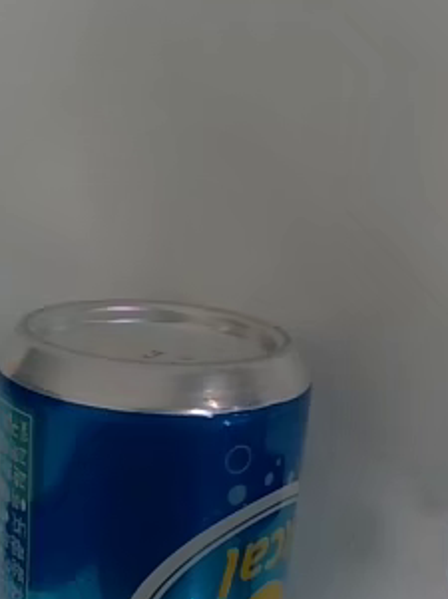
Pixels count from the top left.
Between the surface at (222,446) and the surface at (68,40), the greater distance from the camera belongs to the surface at (68,40).
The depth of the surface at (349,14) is 143 millimetres.
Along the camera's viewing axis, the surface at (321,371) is 155 millimetres out.
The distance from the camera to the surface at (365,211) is 148 millimetres.
